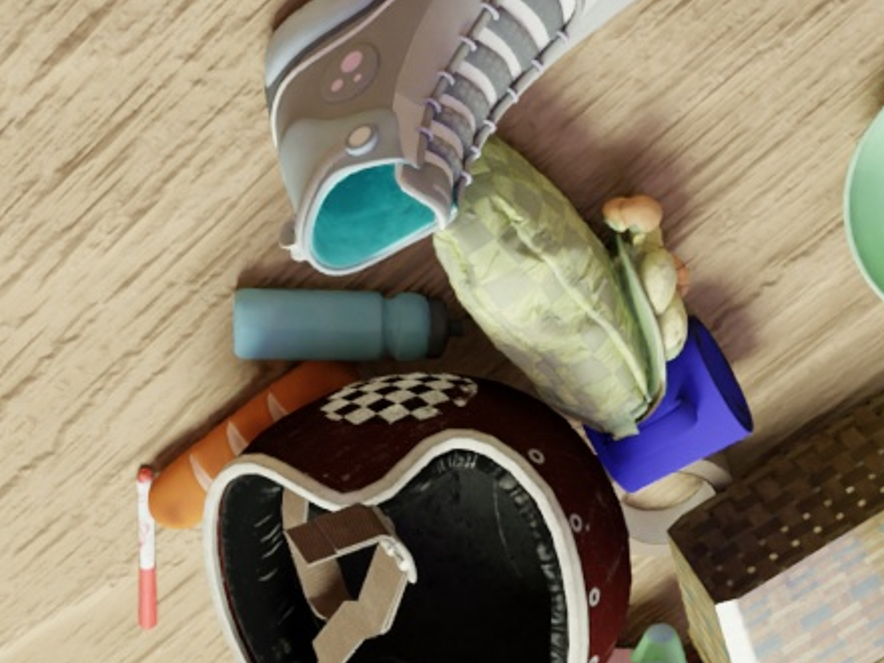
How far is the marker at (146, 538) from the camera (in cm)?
117.7
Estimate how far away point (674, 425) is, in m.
1.065
